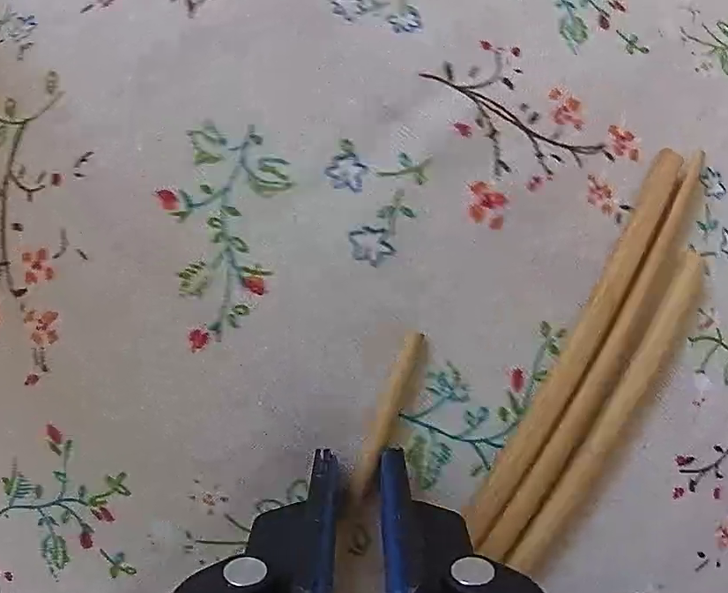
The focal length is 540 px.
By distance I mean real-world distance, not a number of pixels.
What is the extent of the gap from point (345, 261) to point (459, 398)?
4.2 cm

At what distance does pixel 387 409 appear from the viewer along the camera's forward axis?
123 mm

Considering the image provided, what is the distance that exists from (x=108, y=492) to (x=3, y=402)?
0.04 meters

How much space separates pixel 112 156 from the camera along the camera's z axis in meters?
0.12

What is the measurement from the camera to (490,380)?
0.13m

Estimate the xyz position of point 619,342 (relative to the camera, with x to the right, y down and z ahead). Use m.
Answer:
(0.064, 0.011, 0.125)

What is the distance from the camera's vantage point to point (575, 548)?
0.12m

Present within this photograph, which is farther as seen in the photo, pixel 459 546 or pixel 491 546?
pixel 491 546

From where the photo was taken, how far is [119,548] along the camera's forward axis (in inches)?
4.65

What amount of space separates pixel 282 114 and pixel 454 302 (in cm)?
6.1

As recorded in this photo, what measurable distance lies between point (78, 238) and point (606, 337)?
134 mm

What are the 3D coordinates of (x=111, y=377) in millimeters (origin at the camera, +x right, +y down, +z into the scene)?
(-61, 19, 121)

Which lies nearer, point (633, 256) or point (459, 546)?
point (459, 546)

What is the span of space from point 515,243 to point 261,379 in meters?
0.07

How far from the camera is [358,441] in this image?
12.3 centimetres

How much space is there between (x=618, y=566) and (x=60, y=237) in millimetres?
172

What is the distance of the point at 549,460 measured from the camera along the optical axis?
0.12m

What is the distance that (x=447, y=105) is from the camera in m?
0.13

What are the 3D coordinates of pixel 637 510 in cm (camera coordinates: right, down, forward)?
(7.5, 5.7, 12.6)

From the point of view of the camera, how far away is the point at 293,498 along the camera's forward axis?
0.400ft

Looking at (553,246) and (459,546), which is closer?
(459,546)
